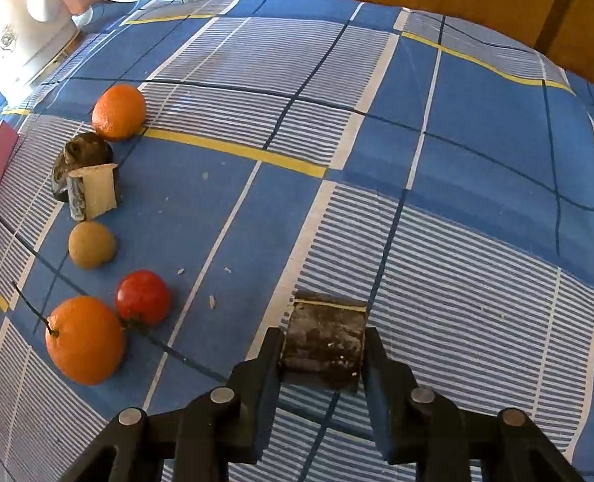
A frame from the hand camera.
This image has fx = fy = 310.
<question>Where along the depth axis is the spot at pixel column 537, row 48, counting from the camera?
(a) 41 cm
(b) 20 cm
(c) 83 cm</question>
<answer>b</answer>
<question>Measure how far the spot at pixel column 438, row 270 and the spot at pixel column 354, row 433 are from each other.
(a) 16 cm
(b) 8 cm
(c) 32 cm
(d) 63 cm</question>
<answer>b</answer>
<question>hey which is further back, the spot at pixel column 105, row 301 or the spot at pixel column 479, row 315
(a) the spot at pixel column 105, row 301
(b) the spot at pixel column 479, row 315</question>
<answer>a</answer>
